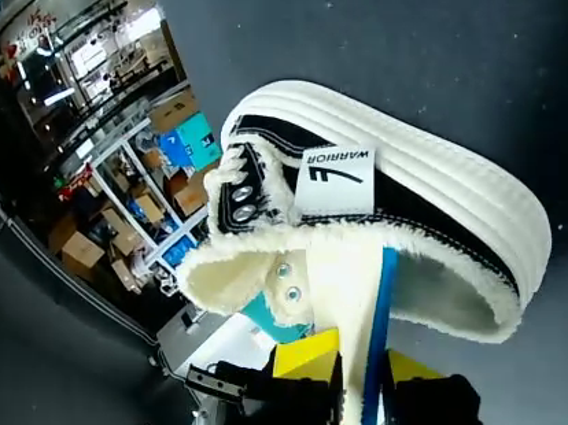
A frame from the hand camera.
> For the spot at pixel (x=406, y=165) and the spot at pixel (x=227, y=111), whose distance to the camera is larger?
The spot at pixel (x=227, y=111)
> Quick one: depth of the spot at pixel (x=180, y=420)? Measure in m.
~3.299 meters
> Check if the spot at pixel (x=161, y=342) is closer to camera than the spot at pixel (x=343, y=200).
No
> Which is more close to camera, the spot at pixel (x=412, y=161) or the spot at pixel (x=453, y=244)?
The spot at pixel (x=453, y=244)
